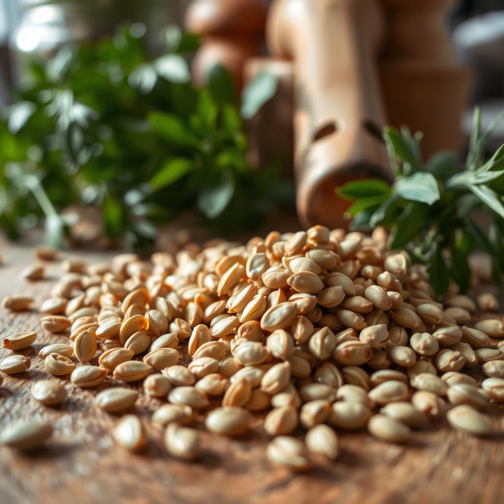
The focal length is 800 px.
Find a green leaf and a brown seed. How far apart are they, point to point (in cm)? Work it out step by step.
Green leaf: pixel (363, 189), depth ≈ 19.3 cm
Brown seed: pixel (116, 399), depth ≈ 14.6 cm
Difference across the image ≈ 6.7 cm
Depth difference = 19.3 - 14.6 = 4.7 cm
Straight-line distance = √(difference across the image² + depth difference²) = √(6.7² + 4.7²) = 8.2 cm
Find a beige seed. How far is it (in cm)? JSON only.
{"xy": [229, 421], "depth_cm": 14.0}
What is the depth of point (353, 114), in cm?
21.8
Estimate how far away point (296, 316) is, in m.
0.157
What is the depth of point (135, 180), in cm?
24.6
